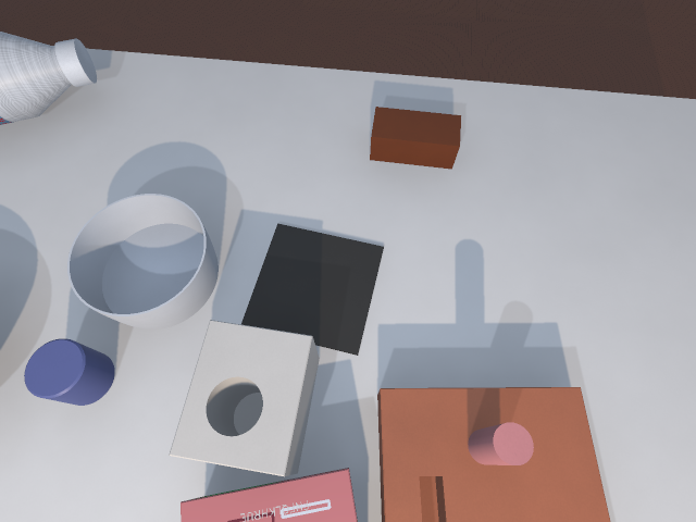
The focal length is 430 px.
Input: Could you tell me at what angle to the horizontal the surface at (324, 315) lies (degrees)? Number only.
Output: 0
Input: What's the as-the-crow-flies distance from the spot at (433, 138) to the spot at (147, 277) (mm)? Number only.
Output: 204
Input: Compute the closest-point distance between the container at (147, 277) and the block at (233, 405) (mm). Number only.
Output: 30
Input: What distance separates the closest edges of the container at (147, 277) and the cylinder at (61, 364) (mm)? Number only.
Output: 18
